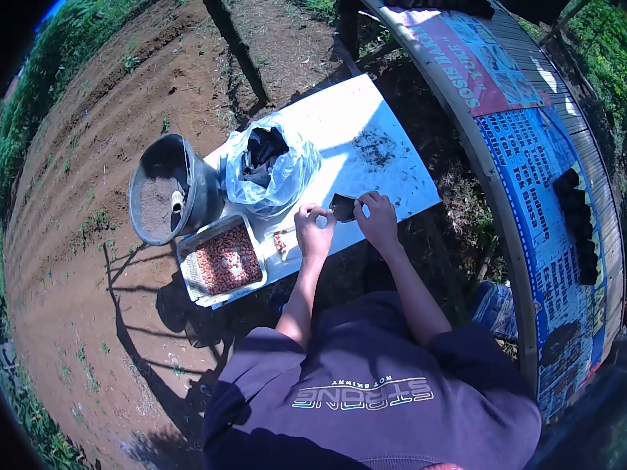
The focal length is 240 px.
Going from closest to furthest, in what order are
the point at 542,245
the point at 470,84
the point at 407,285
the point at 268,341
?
the point at 268,341, the point at 407,285, the point at 542,245, the point at 470,84

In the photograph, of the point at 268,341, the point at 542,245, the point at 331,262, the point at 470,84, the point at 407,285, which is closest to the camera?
the point at 268,341

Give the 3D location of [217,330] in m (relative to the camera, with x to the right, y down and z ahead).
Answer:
(-0.579, 0.552, 1.263)

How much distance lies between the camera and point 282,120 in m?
0.701

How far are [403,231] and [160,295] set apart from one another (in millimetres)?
1546

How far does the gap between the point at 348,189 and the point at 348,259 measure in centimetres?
67.7

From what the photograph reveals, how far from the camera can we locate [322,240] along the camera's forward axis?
0.484 meters

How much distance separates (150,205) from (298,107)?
552 mm

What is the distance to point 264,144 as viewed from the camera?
0.611 m

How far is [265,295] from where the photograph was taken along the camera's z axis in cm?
139.4

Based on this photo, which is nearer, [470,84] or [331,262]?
[470,84]

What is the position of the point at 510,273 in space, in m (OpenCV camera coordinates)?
(0.592, 0.116, 0.544)

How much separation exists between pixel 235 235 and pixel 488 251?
1312 millimetres

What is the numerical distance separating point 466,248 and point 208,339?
5.333ft

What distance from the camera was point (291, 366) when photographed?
335 millimetres

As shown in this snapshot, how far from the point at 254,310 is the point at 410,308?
1.104 m

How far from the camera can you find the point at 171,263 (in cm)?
130.1

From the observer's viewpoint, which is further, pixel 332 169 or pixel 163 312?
pixel 163 312

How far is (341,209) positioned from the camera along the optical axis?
531 mm

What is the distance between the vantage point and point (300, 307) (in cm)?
44.4

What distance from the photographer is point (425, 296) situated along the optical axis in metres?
0.398

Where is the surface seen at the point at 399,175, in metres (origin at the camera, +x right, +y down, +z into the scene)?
(0.240, -0.171, 0.637)

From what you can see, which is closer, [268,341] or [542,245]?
[268,341]
